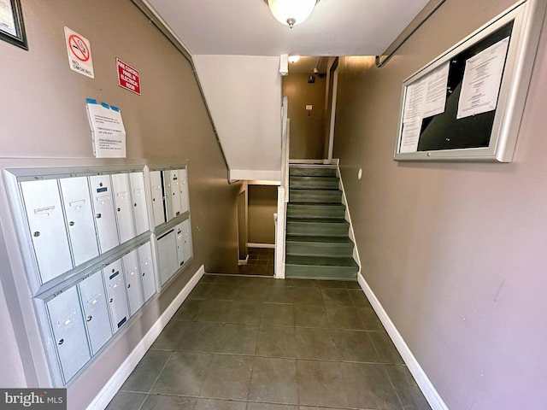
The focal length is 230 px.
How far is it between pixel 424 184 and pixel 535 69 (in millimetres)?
709

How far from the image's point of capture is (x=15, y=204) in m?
0.82

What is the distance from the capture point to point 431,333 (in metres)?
1.34

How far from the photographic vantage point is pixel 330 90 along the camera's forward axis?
5.02 metres

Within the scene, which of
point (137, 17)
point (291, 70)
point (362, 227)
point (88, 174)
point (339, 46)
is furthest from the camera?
point (291, 70)

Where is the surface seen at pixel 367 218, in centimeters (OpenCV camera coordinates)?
(101, 14, 248)

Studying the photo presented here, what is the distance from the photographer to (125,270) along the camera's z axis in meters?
1.39

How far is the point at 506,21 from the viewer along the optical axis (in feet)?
2.88

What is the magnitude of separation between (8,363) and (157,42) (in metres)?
1.99

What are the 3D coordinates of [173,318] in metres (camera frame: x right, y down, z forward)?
(-0.86, 0.98, 1.98)

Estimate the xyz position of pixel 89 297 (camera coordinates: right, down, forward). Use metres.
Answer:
(-0.90, 0.46, 1.13)

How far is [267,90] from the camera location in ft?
8.32

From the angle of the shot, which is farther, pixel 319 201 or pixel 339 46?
pixel 319 201

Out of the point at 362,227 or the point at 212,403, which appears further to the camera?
the point at 362,227

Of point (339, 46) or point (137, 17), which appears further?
point (339, 46)

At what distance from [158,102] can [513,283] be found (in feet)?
7.40

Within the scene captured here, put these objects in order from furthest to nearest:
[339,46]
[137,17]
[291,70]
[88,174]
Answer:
1. [291,70]
2. [339,46]
3. [137,17]
4. [88,174]

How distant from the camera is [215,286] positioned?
2.48 metres

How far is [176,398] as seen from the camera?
4.32 ft

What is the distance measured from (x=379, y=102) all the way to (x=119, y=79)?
6.87 ft

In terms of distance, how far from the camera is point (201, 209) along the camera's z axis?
270cm

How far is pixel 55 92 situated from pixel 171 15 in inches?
43.2

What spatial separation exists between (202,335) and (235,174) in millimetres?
2460
